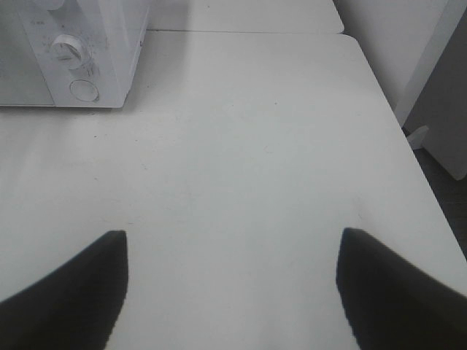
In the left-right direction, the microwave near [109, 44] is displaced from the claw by 142 mm to the left.
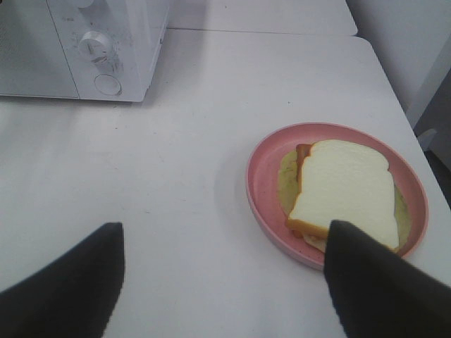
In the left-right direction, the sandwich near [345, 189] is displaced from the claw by 136 mm to the right.
